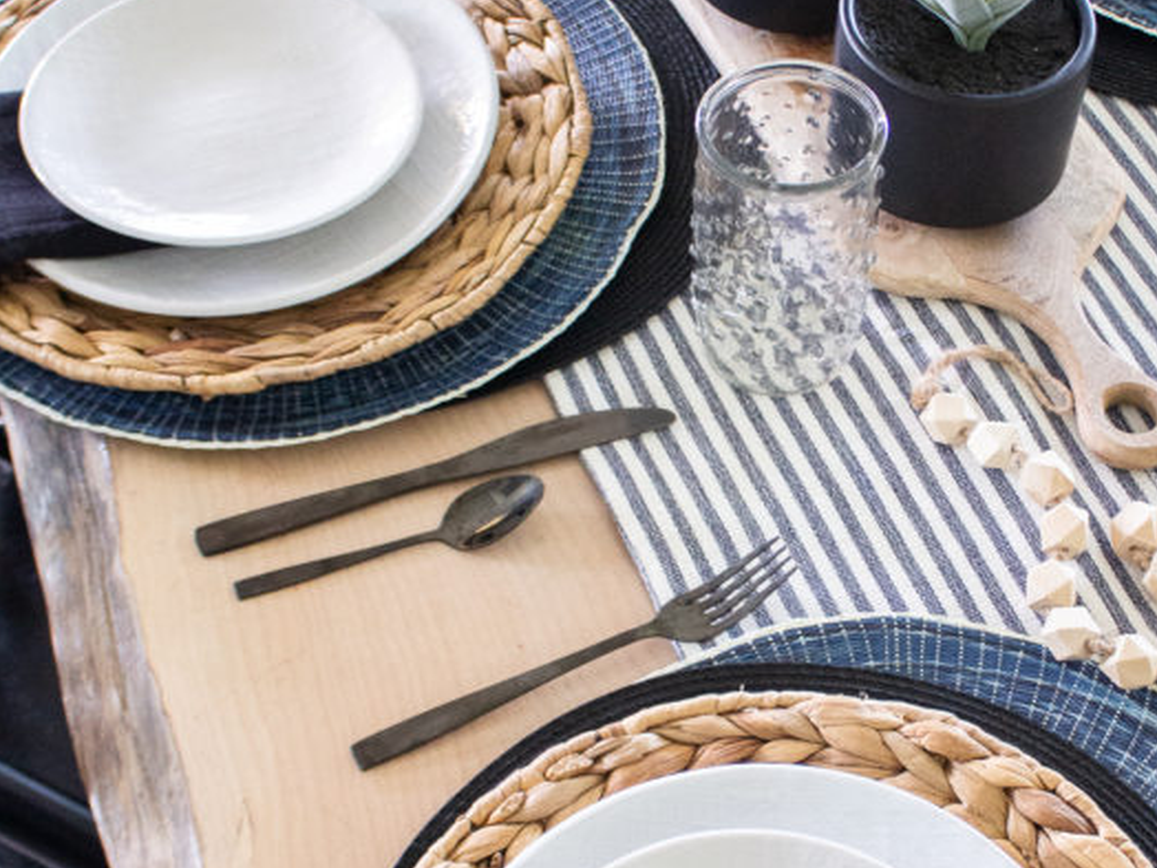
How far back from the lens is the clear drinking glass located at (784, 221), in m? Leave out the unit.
1.176
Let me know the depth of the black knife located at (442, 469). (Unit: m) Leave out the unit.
1.178
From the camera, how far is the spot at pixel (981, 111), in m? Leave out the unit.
1.194
